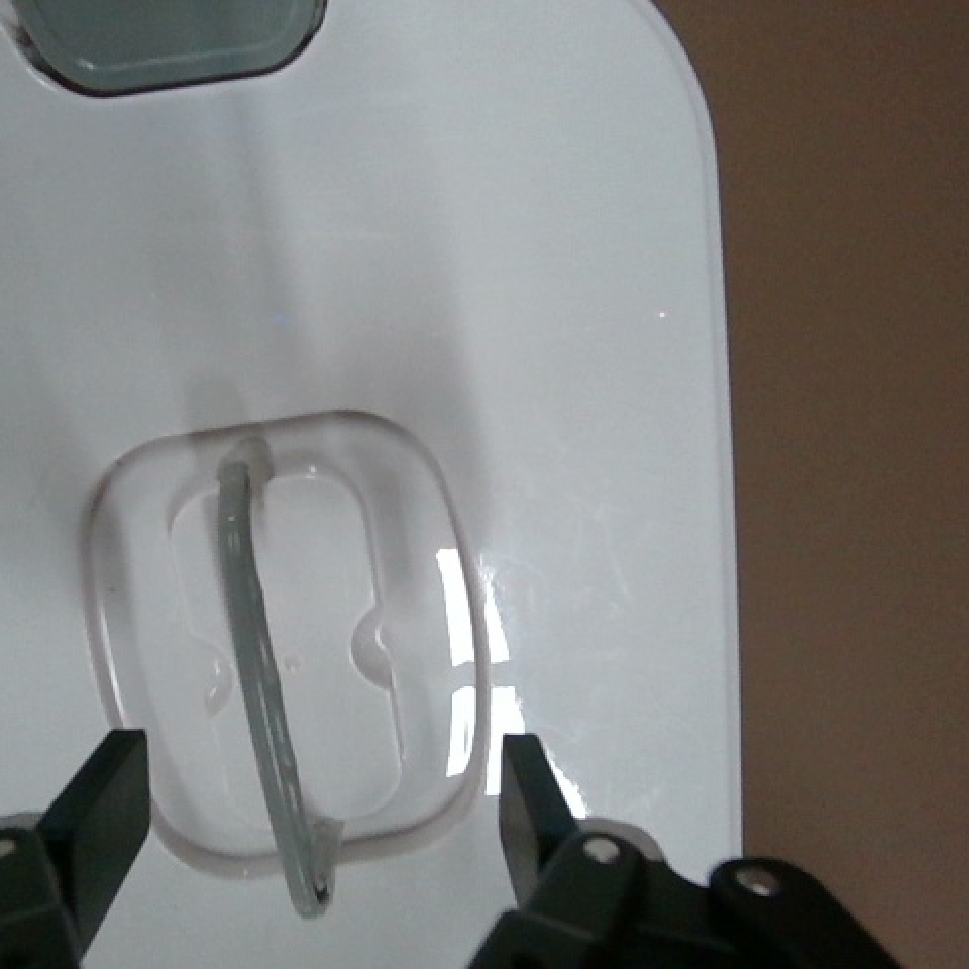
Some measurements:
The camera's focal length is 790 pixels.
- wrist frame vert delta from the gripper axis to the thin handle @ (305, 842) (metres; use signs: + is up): -0.03
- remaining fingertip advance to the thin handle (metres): 0.04
